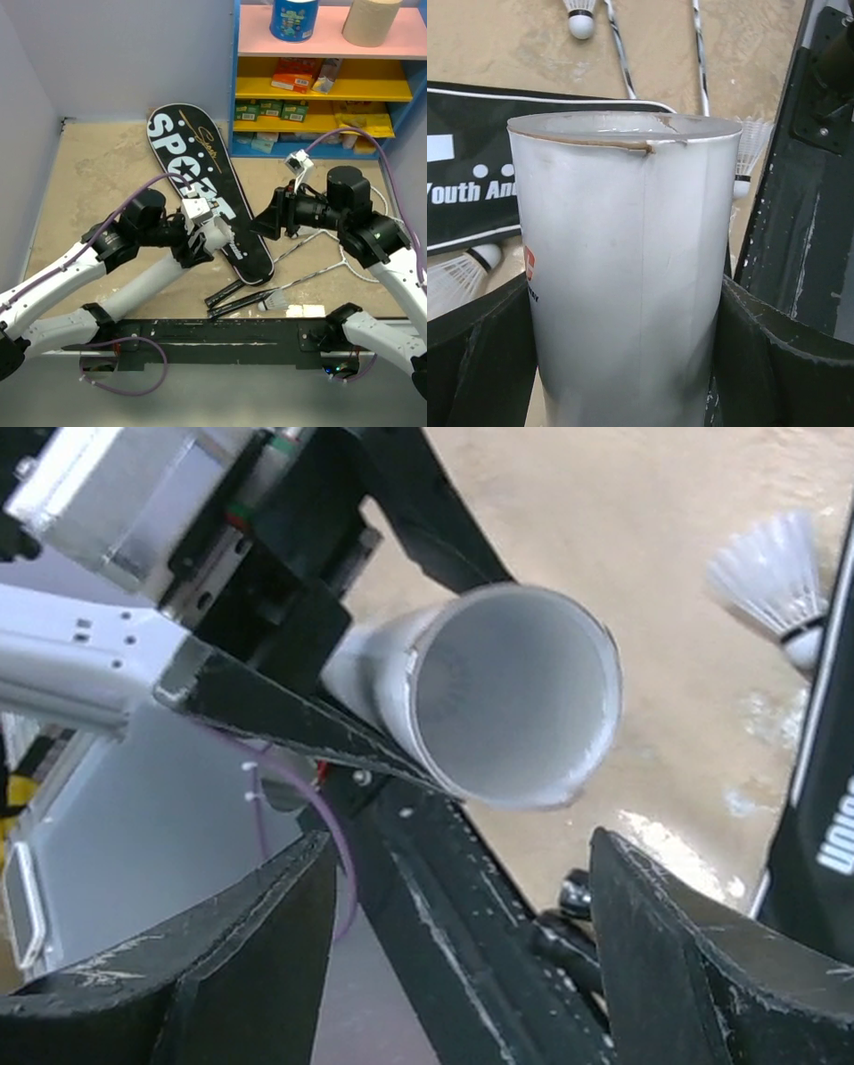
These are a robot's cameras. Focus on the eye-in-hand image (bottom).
> Looking at this photo, what's the depth of the spot at pixel x=678, y=1000 (millimetres)? Roughly is fine.
It's about 82 mm away.
> How far into the scene is the spot at pixel x=580, y=435, counting from the camera (millimetres)? Roughly is fine.
Estimated at 533 mm.
> what's the real distance the spot at pixel x=10, y=881 to the spot at pixel x=580, y=435
Report lengths in millimetres. Roughly is fine.
Estimated: 856 mm.
> Give an estimate of the distance between the spot at pixel x=678, y=1000 and the spot at pixel x=242, y=900. Report lengths in millimetres. Roughly is fine.
Close to 58 mm.
> Camera-to-spot at pixel x=639, y=633 range (millimetres)? Roughly is fine.
Somewhere near 464 mm.
